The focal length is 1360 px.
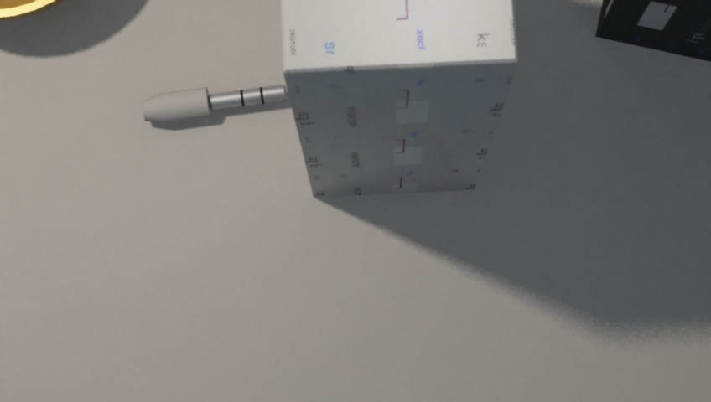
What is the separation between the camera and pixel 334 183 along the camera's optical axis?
0.492 meters

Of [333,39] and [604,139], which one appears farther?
[604,139]

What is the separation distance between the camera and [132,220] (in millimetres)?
514

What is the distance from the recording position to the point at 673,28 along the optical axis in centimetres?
49.7

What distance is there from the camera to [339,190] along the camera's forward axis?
0.504 m

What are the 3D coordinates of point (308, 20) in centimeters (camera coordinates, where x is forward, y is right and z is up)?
(35.4, -1.2, 4.7)

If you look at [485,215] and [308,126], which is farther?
[485,215]

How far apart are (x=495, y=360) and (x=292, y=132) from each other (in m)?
0.116

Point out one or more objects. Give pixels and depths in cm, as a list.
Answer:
- plug (204, 103): 51.1 cm

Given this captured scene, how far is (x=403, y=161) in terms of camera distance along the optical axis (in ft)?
1.509

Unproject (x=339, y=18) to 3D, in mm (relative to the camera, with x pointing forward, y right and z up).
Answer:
(354, -4, 48)

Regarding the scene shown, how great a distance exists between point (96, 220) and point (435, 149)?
145mm

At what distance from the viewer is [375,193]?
1.678ft

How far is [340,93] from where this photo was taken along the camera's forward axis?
37.3 cm

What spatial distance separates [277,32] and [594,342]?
6.68 inches

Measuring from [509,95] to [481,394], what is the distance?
115 mm

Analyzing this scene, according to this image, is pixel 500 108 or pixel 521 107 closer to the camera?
pixel 500 108

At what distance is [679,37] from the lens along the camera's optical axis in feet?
1.653
